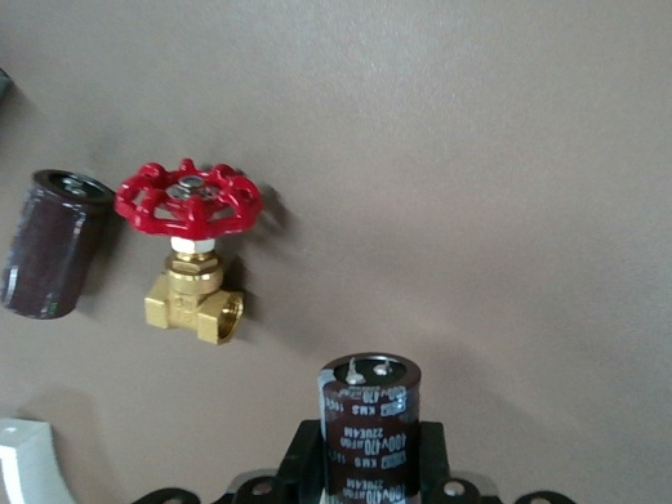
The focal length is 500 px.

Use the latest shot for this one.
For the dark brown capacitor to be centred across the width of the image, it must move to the right.
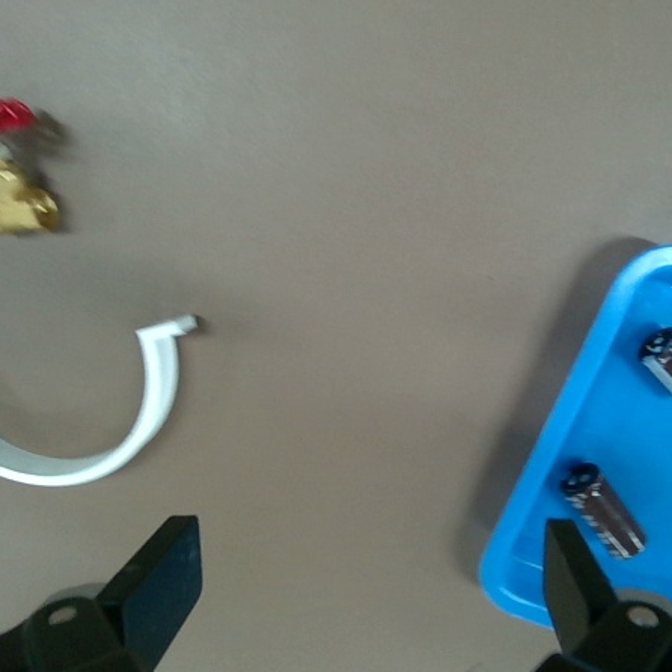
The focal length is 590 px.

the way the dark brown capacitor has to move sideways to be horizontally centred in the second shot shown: left.
